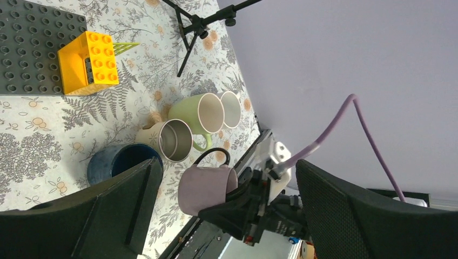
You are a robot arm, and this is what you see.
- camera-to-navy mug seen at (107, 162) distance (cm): 32.7
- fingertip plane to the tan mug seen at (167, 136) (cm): 21.1
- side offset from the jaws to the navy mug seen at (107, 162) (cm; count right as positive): -17.2
